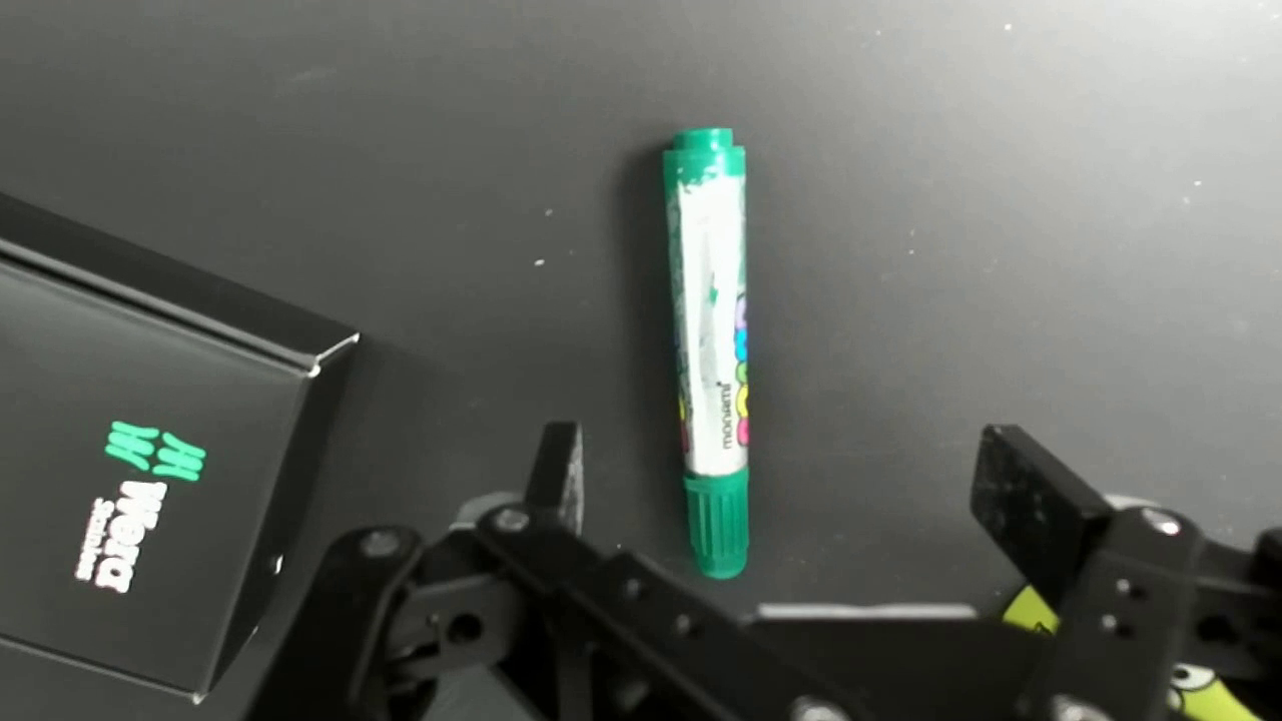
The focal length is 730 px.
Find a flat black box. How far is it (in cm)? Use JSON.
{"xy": [150, 560], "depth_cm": 17.2}
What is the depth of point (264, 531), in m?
0.175
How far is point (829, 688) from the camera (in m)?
0.073
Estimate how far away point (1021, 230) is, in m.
0.197
